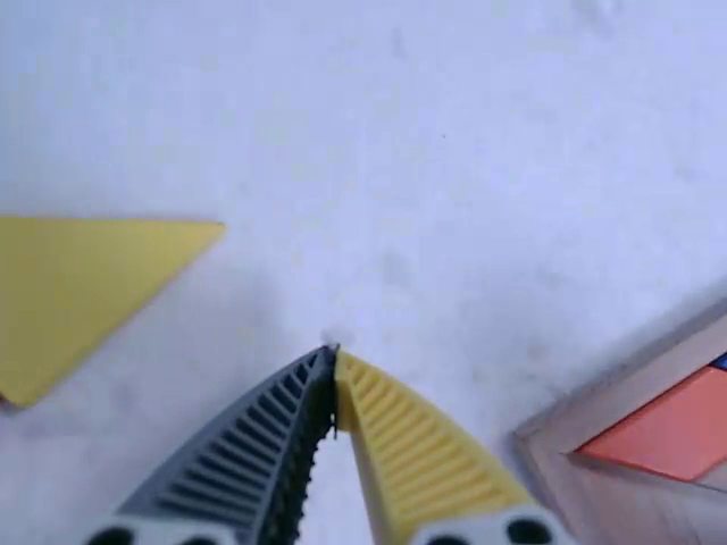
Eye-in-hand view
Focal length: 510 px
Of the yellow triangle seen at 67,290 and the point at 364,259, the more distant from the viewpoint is the point at 364,259.
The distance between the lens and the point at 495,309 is 159mm.
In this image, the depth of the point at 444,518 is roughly 79mm.
